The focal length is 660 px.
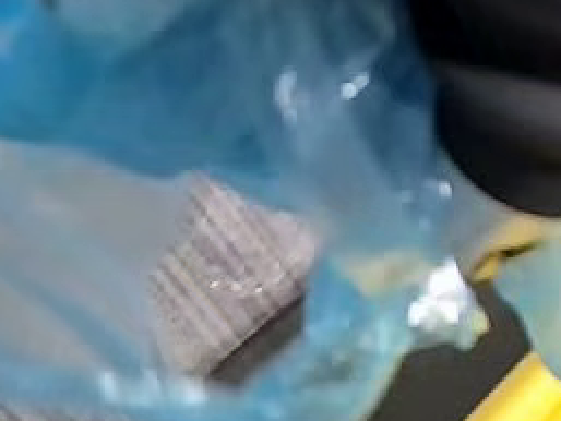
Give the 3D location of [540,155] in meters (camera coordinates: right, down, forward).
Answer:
(0.025, -0.005, 0.060)

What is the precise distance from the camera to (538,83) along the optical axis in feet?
0.184

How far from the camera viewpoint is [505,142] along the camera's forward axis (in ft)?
0.200

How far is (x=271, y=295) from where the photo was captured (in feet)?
1.964

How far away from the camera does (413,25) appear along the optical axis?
6.4cm

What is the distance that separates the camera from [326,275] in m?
0.088

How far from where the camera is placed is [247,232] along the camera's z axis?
0.593m

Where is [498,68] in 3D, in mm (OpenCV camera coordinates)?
(20, -13, 57)

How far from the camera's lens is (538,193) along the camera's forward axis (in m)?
0.067

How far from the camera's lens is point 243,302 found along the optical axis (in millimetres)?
592

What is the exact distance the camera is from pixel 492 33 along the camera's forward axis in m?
0.055
